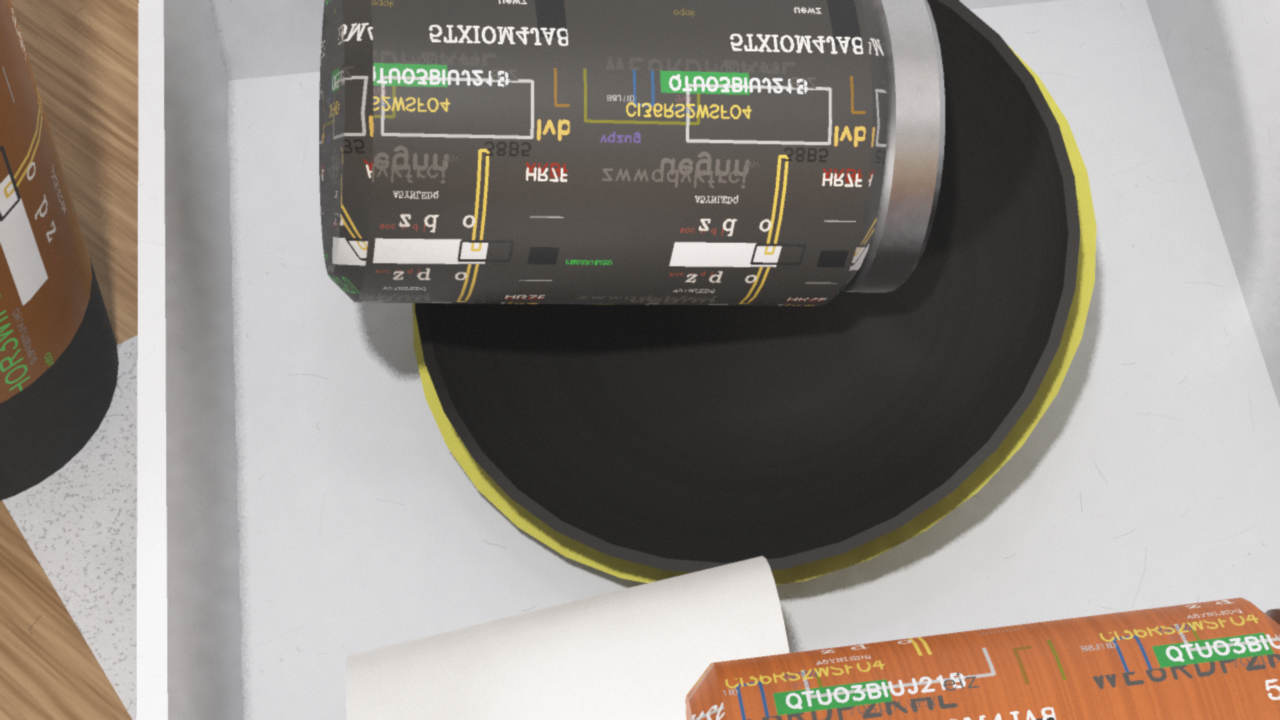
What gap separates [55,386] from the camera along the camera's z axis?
0.66 meters

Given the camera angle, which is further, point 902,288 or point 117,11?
point 117,11

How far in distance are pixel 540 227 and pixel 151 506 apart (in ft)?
0.38

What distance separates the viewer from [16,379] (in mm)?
647

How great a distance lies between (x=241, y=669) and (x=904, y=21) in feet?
0.78

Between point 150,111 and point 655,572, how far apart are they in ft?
0.57

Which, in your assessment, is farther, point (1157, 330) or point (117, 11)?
point (117, 11)

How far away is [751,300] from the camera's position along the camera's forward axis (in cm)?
62.2

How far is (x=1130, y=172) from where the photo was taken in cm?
73.9

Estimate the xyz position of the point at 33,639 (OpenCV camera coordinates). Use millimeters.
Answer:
(-160, 74, 654)

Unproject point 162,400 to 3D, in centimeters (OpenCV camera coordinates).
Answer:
(-10.6, 0.9, 55.2)

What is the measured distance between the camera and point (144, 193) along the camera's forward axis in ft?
1.93

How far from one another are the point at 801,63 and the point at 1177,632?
17.2cm

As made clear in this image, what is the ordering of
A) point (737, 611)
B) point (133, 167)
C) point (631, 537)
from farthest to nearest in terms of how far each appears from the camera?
point (133, 167)
point (631, 537)
point (737, 611)

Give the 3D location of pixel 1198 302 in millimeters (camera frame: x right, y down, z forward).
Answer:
(160, -16, 710)

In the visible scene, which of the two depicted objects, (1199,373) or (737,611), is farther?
(1199,373)

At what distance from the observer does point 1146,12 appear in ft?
2.55

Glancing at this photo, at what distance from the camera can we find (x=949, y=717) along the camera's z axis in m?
0.48

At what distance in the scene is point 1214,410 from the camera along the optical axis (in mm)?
688

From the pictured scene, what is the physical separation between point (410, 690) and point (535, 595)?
0.10 metres

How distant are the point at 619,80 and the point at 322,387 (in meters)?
0.16

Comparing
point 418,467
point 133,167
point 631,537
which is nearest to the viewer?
point 631,537

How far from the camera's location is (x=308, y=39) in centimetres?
75.6
